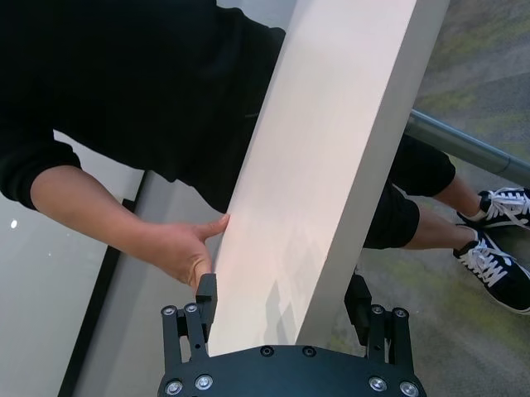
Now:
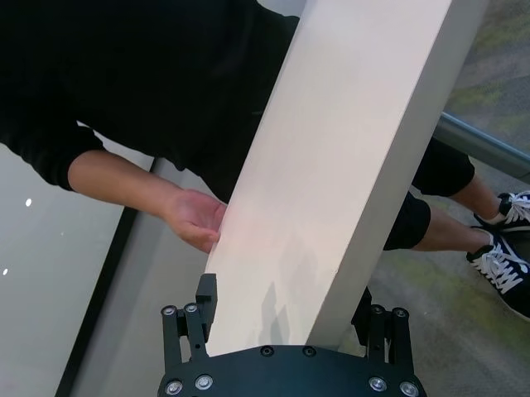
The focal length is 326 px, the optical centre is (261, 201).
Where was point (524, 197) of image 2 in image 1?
[502, 193]
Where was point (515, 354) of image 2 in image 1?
[504, 345]
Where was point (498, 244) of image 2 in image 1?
[482, 239]
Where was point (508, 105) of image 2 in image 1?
[482, 107]
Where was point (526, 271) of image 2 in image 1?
[510, 264]
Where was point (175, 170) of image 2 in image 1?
[163, 183]
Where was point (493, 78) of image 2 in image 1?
[466, 83]
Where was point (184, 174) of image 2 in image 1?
[173, 187]
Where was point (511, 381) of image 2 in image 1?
[502, 372]
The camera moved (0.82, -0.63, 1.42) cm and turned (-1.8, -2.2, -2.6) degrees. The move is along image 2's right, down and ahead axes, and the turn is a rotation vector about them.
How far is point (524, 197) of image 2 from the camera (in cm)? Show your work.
In image 1: (502, 193)
Lens distortion: small
Corrected for the turn = (502, 193) rotated by (1.8, 2.2, 2.6) degrees = (522, 194)
Shift in y = 194 − 197 = -3 px, too small to triangulate
Depth by eye ≈ 75.0 cm
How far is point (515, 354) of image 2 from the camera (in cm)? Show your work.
In image 1: (504, 345)
Lens distortion: small
Corrected for the turn = (504, 345) rotated by (1.8, 2.2, 2.6) degrees = (514, 348)
Shift in y = 348 − 354 = -6 px, too small to triangulate
Depth by eye ≈ 73.1 cm
